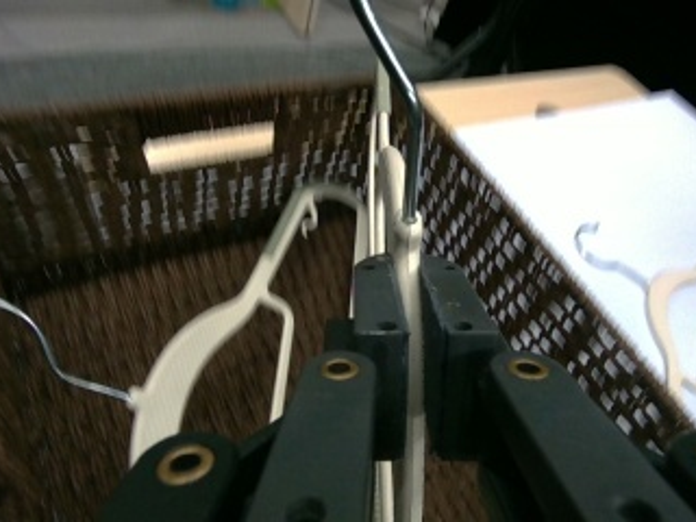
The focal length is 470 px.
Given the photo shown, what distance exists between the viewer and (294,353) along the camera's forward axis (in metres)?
0.304

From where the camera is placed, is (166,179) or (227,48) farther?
(227,48)

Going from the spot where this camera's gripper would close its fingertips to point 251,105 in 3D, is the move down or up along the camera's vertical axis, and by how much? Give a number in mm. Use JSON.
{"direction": "up", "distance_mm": 97}

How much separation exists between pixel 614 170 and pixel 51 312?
22.18 inches

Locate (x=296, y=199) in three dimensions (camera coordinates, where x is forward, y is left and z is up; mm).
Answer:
(353, 38, 46)

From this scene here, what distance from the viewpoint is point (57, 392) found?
259 mm

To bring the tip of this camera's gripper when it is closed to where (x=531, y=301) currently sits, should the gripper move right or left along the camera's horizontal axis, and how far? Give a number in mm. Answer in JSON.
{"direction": "right", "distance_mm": 89}

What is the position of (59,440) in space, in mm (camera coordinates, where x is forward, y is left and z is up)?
(246, 148, -92)

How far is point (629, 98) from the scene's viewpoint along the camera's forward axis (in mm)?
693

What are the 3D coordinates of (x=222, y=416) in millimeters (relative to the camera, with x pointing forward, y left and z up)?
(271, 71, -89)

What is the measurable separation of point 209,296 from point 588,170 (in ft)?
1.427

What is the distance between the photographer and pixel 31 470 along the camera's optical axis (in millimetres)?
226

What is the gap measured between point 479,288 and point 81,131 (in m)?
0.236

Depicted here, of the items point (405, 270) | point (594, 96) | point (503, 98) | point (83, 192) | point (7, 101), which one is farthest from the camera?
point (7, 101)

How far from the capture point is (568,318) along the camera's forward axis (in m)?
0.242

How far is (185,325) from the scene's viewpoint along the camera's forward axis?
298 mm

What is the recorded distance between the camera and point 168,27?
1576 mm

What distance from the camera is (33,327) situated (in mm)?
271

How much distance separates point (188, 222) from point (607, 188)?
0.441 meters

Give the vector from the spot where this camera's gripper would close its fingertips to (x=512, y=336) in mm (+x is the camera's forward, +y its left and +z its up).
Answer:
(165, -84, -37)

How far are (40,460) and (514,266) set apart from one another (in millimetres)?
268

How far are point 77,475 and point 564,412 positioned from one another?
25.8cm

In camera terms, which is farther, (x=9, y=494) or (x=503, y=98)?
(x=503, y=98)

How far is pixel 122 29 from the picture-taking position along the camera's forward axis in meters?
1.507

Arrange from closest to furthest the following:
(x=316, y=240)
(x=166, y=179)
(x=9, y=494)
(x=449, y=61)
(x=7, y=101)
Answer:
(x=9, y=494) → (x=166, y=179) → (x=316, y=240) → (x=7, y=101) → (x=449, y=61)

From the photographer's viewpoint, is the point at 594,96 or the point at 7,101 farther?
the point at 7,101

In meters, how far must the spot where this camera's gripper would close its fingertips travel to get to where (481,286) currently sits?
0.189
